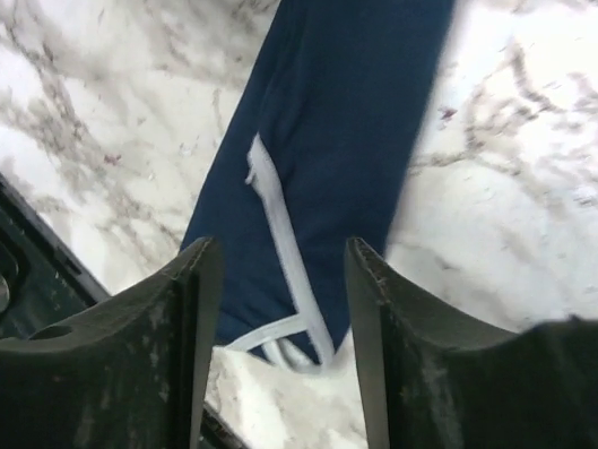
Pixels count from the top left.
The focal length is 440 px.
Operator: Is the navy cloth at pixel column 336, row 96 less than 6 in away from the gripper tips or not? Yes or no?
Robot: Yes.
